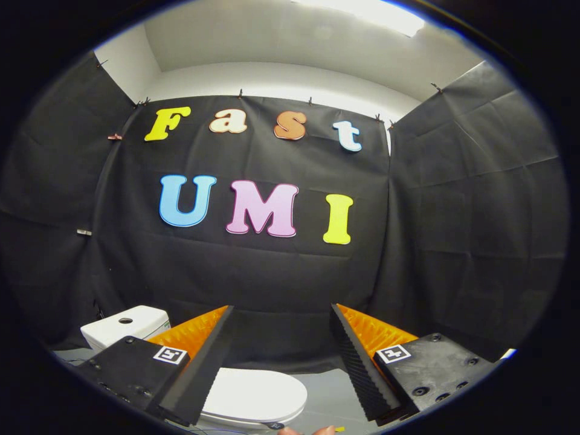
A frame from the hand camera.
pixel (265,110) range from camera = 1.114 m
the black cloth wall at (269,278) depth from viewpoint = 0.958 m
